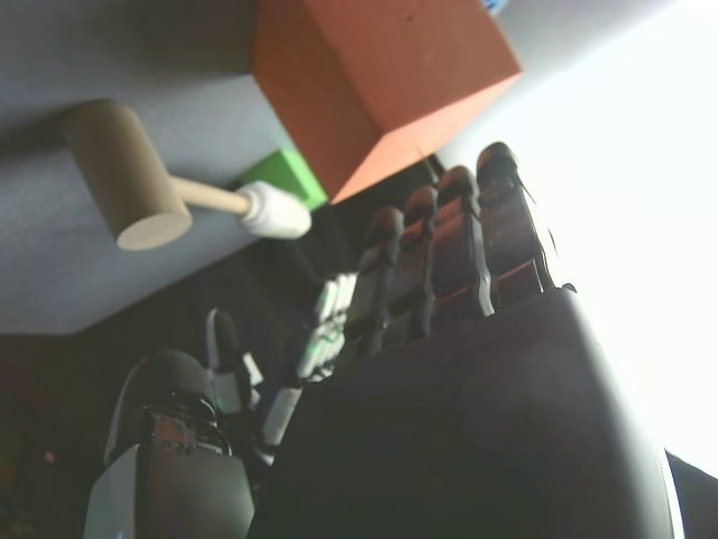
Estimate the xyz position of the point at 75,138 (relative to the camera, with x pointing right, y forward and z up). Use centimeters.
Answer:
(-16.4, 19.3, 7.9)

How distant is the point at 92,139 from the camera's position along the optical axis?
0.192m

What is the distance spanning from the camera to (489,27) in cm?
21.0

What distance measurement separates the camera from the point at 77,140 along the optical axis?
19.3cm

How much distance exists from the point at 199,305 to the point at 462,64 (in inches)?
29.82

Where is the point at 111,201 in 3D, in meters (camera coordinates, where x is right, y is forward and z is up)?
(-0.141, 0.189, 0.044)

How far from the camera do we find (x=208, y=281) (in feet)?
2.663

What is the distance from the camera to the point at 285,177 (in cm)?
41.9

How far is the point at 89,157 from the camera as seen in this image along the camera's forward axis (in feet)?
0.629

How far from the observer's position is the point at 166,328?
0.765m

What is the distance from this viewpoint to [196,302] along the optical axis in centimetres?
79.4

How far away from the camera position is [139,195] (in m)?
0.191

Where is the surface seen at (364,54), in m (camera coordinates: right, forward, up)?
(-0.010, 0.180, 0.113)
